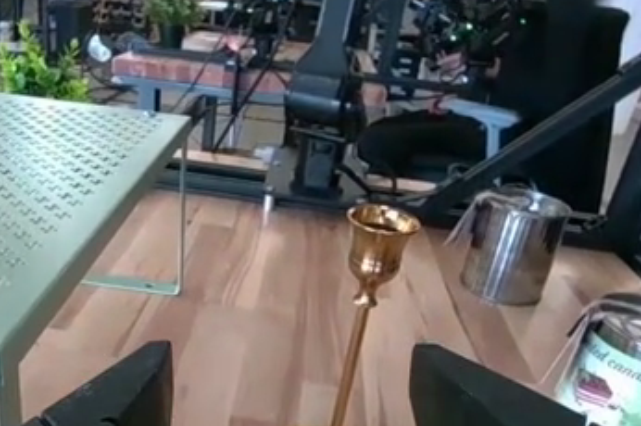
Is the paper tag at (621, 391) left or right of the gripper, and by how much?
21.7 cm to the right, roughly.

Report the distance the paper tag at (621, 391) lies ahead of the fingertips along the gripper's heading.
Roughly 21.6 cm ahead of the tips.

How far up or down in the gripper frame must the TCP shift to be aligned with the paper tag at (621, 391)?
A correction of 13.1 cm down.

